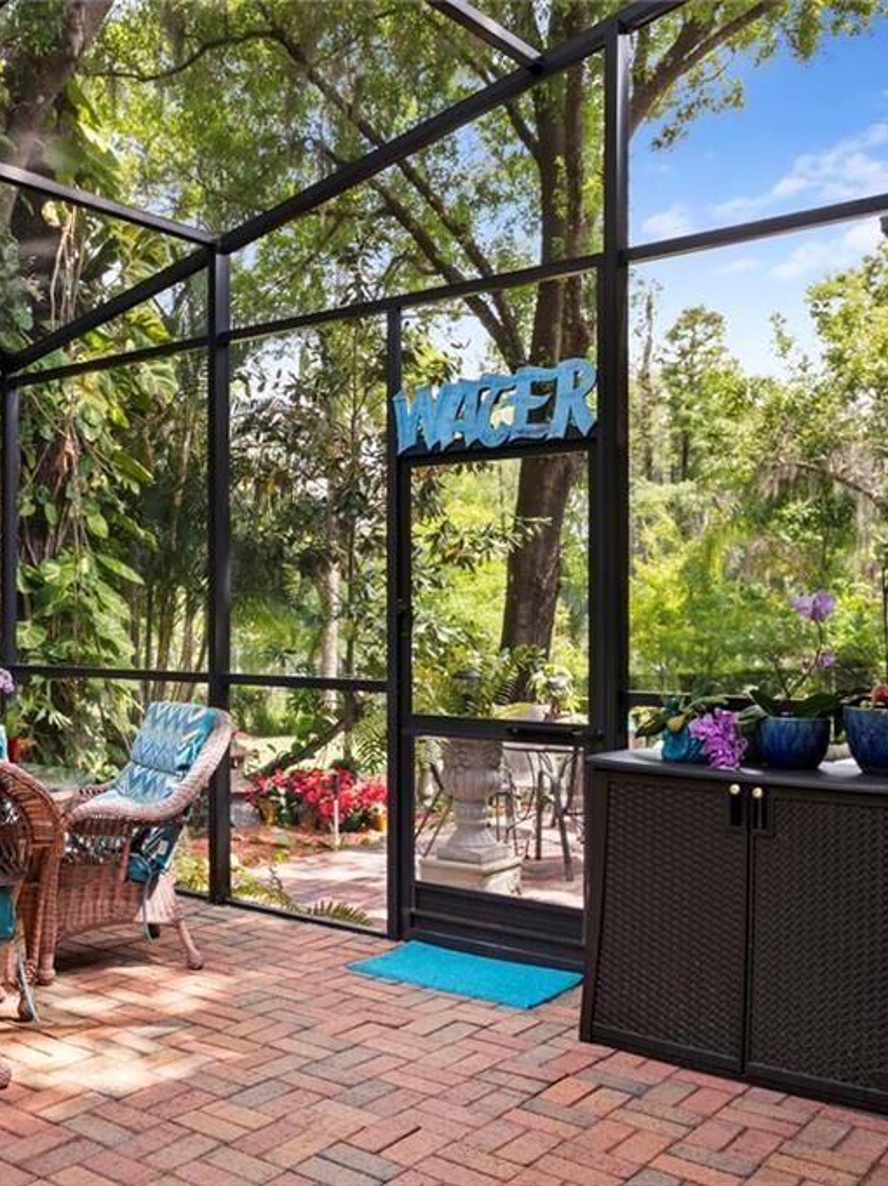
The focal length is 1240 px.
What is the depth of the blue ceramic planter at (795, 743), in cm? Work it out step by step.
Opposite edges: (751, 743), (830, 743)
Actual span: about 22.8 cm
Span in the image = 830 - 751 = 79 px
Depth = focal length * actual span / span in the image = 1240 * 22.8 / 79 = 357.9 cm
